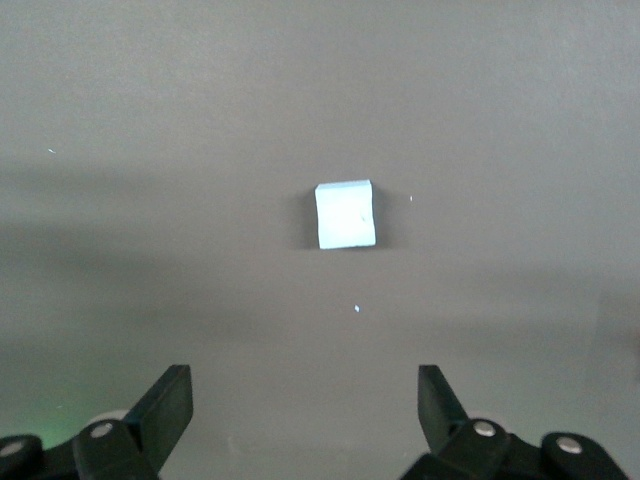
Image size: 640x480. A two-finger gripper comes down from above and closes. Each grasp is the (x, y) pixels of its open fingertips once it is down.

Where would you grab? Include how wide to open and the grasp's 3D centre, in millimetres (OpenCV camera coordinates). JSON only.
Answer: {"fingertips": [[310, 215], [380, 209]], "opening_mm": 76, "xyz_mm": [24, -32, 422]}

